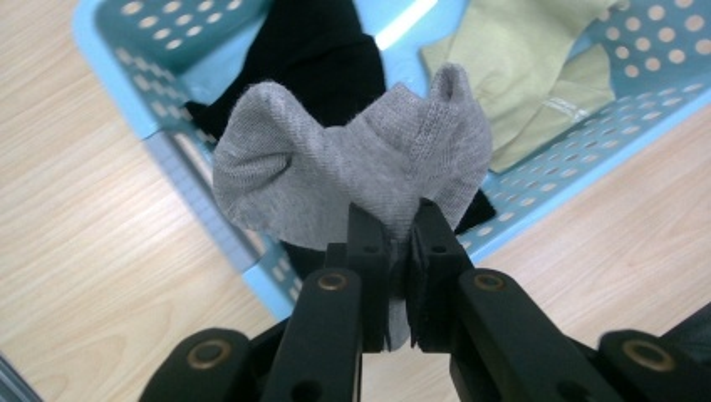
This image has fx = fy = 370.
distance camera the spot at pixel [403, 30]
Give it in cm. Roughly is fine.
26 cm

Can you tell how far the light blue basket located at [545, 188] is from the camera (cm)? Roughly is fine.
21 cm

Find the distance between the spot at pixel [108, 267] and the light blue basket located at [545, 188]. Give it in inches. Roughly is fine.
12 in

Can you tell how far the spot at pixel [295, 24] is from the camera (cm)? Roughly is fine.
23 cm

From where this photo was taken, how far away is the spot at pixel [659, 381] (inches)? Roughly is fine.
2 in

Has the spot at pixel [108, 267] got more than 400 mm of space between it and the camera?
Nope

